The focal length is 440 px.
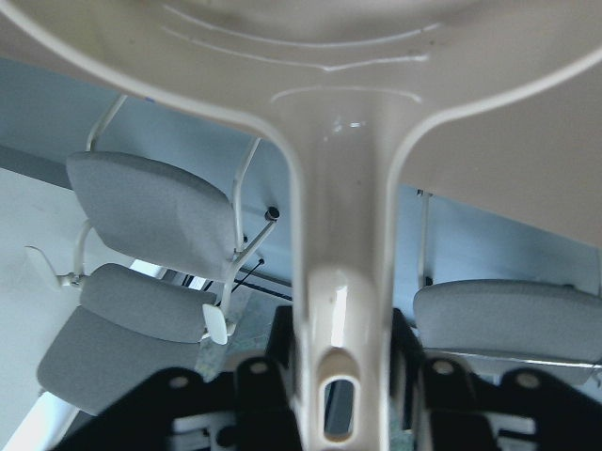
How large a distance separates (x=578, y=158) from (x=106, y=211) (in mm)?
1164

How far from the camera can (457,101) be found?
0.14 m

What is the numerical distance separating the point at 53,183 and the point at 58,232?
0.26 metres

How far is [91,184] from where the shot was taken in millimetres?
1162

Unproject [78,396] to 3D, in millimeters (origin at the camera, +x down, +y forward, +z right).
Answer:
(517, 1305, -682)

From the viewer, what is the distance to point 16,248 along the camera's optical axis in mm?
1535

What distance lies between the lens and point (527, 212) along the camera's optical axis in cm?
40.5

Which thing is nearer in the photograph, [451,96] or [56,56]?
[451,96]

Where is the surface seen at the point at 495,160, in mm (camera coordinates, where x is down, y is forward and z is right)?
(-55, 374, 164)

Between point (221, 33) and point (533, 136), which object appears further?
point (533, 136)

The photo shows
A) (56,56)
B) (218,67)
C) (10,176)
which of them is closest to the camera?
(218,67)

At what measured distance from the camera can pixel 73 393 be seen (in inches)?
51.47

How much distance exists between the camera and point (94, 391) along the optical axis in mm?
1304

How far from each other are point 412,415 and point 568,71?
0.11 metres

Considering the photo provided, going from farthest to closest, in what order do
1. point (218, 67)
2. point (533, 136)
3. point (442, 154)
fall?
point (442, 154)
point (533, 136)
point (218, 67)

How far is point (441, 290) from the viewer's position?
3.176 feet

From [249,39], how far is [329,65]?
30 mm

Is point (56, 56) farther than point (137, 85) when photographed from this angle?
Yes

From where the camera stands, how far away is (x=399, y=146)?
0.14 meters

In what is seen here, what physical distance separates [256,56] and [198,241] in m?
1.02

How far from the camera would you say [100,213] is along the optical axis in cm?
123.3

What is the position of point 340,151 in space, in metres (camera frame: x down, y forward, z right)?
(-0.023, 0.139, 0.011)

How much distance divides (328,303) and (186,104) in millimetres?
75
